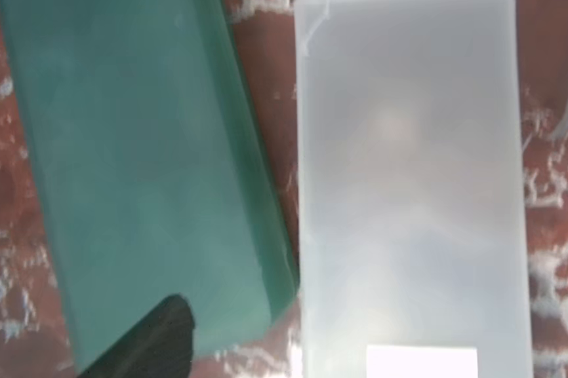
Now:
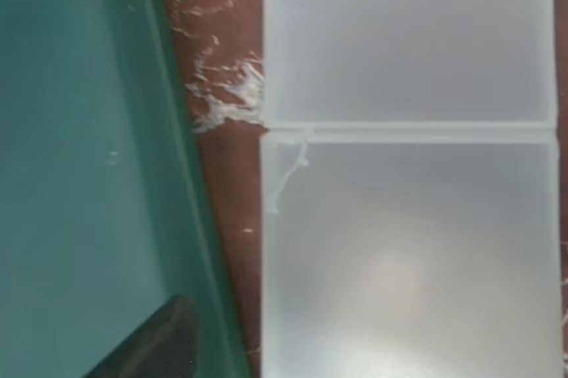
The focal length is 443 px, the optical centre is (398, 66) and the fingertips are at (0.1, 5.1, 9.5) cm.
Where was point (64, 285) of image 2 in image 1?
[139, 122]
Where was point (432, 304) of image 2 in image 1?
[419, 133]
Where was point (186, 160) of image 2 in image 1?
[228, 37]
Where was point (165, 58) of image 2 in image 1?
out of view
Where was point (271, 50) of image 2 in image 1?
out of view
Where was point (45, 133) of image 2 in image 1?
[120, 6]
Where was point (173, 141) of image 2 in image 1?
[219, 20]
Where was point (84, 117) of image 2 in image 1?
out of view
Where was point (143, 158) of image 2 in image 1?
[201, 23]
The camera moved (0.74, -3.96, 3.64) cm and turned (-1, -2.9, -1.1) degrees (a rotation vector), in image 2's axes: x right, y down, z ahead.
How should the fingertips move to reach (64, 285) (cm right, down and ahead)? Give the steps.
In image 1: (139, 122)
Lens distortion: small
Corrected for the turn = (139, 122) rotated by (1, 2.9, 1.1) degrees = (168, 108)
Disparity in y = 108 - 285 = -177 px
Pixels from centre = 108 - 66 = 42 px
Depth = (focal length × move down - pixels from centre × move ahead) / disparity = (443 × (-3.96) - 42 × 3.64) / (-177) = (-1754.28 - 152.88) / (-177) = -1907.16 / (-177) = 10.8 cm
Right of the camera ≈ -8.2 cm
Down from the camera ≈ 5.0 cm
From the fingertips = (right, down, depth) - fingertips = (-8.2, 5.0, 10.8) - (0.1, 5.1, 9.5) = (-8.3, -0.1, 1.3) cm
Between the fingers? no
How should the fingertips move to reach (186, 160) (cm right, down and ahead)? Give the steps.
In image 1: (228, 37)
Lens distortion: small
Corrected for the turn = (228, 37) rotated by (1, 2.9, 1.1) degrees = (254, 27)
Disparity in y = 27 - 160 = -133 px
Pixels from centre = 27 - 66 = -39 px
Depth = (focal length × move down - pixels from centre × move ahead) / disparity = (443 × (-3.96) - (-39) × 3.64) / (-133) = (-1754.28 - (-141.96)) / (-133) = -1612.32 / (-133) = 12.1 cm
Right of the camera ≈ -5.8 cm
Down from the camera ≈ 2.4 cm
From the fingertips = (right, down, depth) - fingertips = (-5.8, 2.4, 12.1) - (0.1, 5.1, 9.5) = (-5.9, -2.7, 2.6) cm
Between the fingers? no
